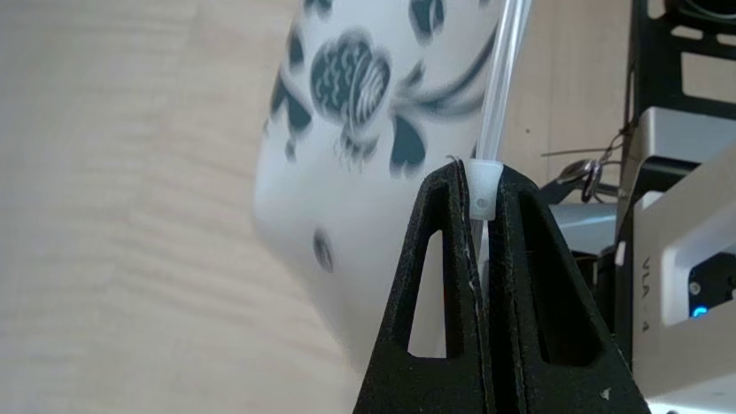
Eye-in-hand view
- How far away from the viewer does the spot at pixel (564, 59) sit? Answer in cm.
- Close to 126.6 centimetres.
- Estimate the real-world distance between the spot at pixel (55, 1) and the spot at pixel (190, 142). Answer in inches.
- Approximately 4.8 inches.
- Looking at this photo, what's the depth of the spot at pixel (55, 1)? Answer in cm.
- Roughly 34.6 centimetres from the viewpoint.
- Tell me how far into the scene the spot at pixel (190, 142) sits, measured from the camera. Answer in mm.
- That's 319 millimetres.
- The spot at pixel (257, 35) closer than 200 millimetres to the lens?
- No
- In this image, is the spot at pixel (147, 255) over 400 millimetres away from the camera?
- No
